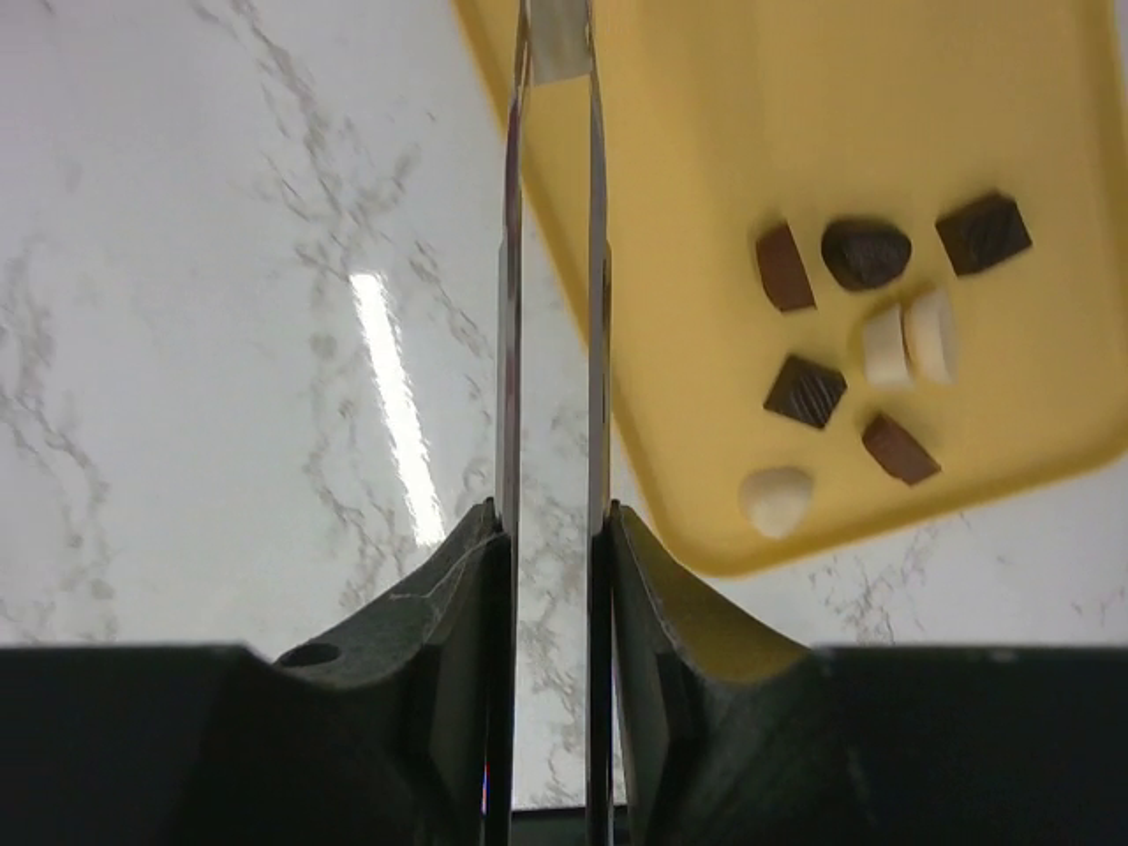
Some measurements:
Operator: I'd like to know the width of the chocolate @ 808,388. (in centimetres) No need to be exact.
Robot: 3 cm
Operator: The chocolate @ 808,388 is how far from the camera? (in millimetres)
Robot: 290 mm
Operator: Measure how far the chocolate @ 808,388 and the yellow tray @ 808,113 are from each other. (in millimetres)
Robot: 110 mm
